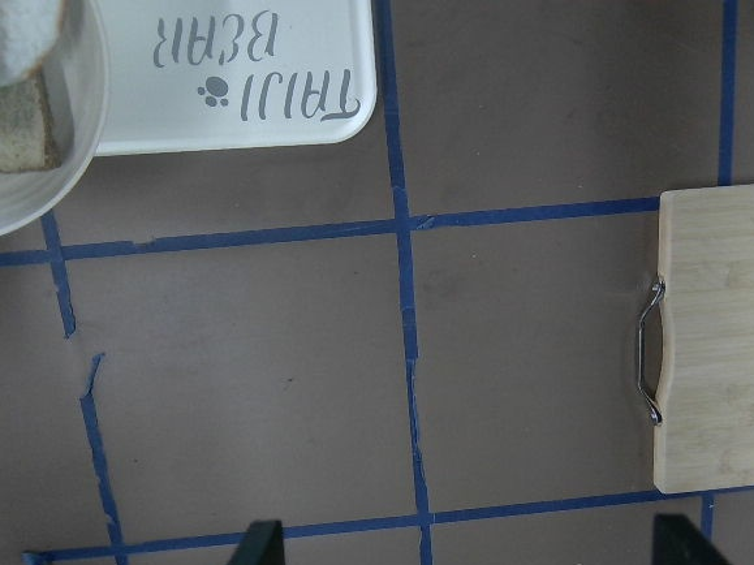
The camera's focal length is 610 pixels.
The along-axis distance from the fingertips to the bread at x=27, y=143 works out to 20.1 centimeters.
To center the bread at x=27, y=143 on the tool axis, the gripper moves 23.7 centimeters left and 13.3 centimeters up.
